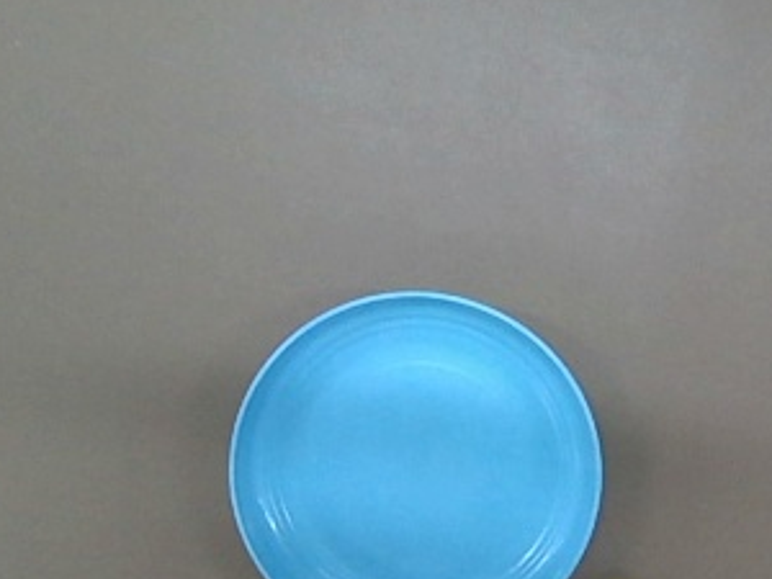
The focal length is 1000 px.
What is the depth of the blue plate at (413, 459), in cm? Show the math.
Physical size ≈ 19.7 cm
Edges: (230, 473), (600, 473)
Apparent size = 600 - 230 = 370 px
Depth = focal length × physical size / apparent size = 1000 × 19.7 / 370 = 53.2 cm
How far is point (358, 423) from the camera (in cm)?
54.6
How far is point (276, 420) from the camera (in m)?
0.539
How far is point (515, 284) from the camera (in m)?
0.542
